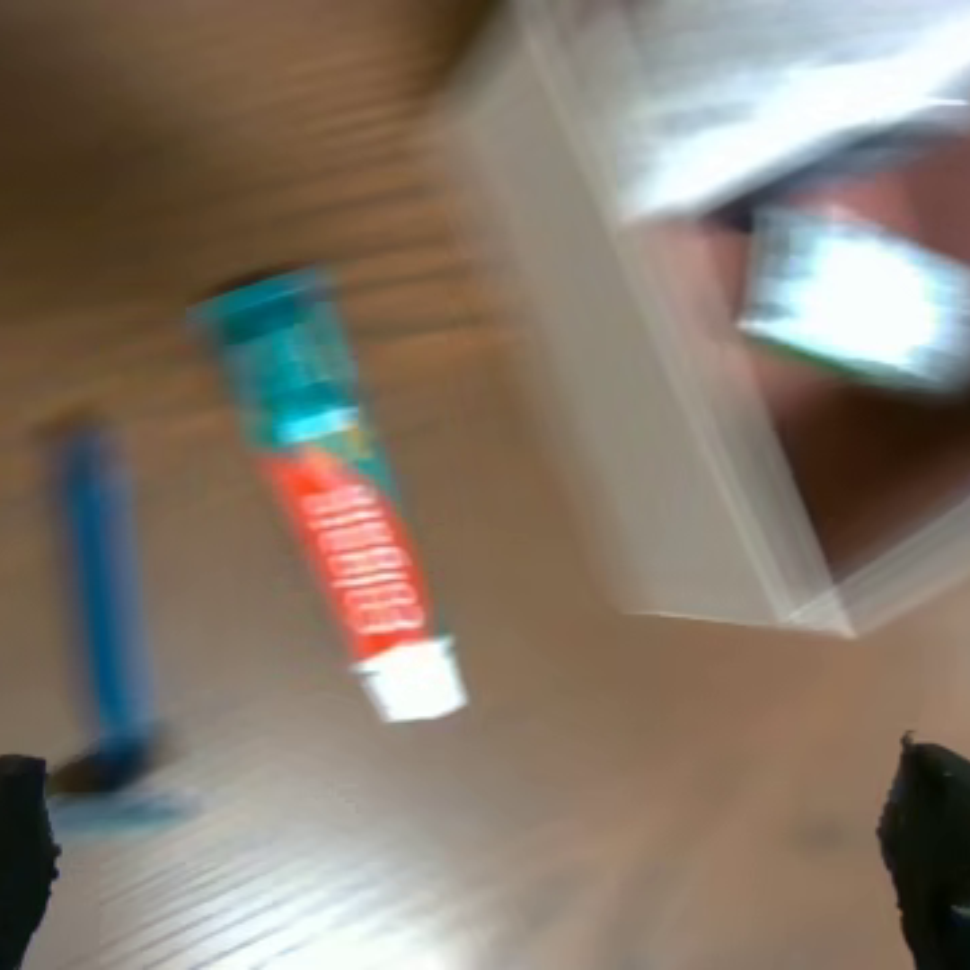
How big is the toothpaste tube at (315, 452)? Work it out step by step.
Real size ≈ 14.6 cm
Edges: (252, 280), (413, 717)
Size in the image = √((413 − 252)² + (717 − 280)²) = 466 px
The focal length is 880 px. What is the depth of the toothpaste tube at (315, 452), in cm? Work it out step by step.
Distance = focal length × real size ÷ size in the image = 880 × 14.6 ÷ 466 = 27.6 cm
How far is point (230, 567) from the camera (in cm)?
26.8
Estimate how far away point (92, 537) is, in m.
0.255
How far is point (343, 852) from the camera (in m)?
0.274
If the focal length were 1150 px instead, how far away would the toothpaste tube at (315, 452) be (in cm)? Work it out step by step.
Distance = focal length × real size ÷ size in the image = 1150 × 14.6 ÷ 466 = 36.0 cm
